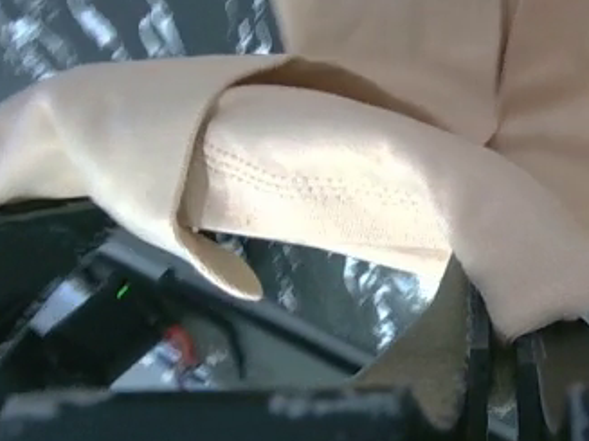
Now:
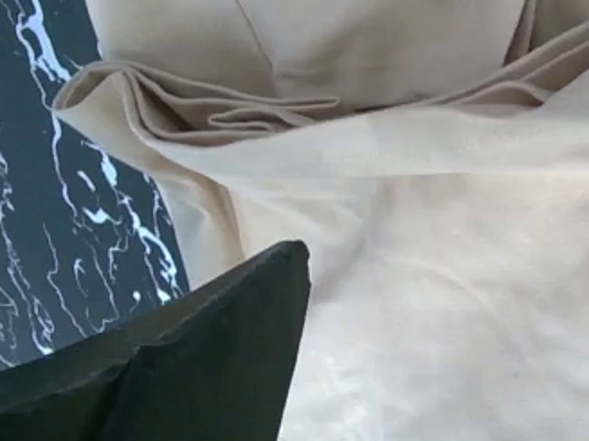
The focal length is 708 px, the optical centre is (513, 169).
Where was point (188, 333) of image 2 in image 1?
on the gripper
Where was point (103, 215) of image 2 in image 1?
out of view
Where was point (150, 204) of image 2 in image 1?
out of view
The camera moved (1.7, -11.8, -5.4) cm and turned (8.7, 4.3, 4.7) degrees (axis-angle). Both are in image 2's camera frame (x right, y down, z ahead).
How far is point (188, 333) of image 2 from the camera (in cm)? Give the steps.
Match in image 1: it moves with the camera, so can't triangulate
Estimated depth ≈ 9.6 cm
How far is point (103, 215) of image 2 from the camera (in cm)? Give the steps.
Match in image 1: out of view, so can't triangulate
Estimated depth ≈ 34.0 cm
